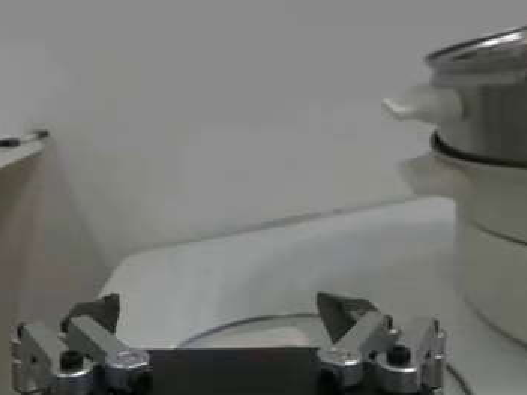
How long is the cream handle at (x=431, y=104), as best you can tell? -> The longest measurement of the cream handle at (x=431, y=104) is around 5.8 cm.
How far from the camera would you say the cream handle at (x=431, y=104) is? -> The cream handle at (x=431, y=104) is at a depth of 36.5 cm.
